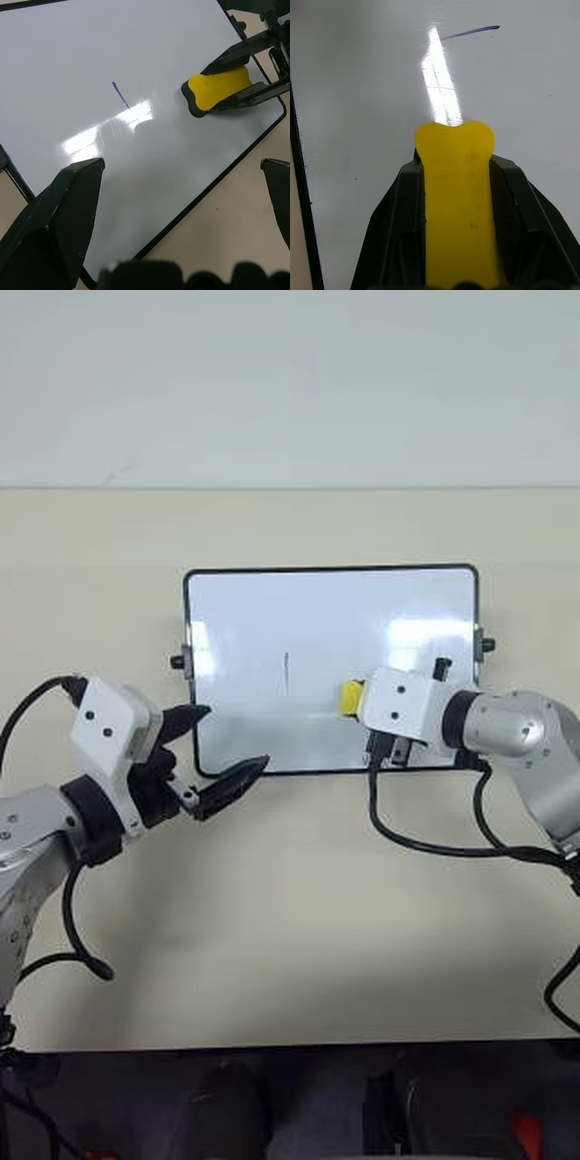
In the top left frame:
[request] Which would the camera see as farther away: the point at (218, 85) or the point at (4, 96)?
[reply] point at (218, 85)
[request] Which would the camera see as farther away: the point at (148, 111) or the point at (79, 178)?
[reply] point at (148, 111)
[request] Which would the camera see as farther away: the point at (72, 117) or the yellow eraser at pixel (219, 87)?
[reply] yellow eraser at pixel (219, 87)
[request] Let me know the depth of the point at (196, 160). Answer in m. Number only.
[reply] 0.198
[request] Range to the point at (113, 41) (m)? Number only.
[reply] 0.197
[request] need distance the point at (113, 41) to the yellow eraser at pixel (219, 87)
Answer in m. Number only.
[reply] 0.097
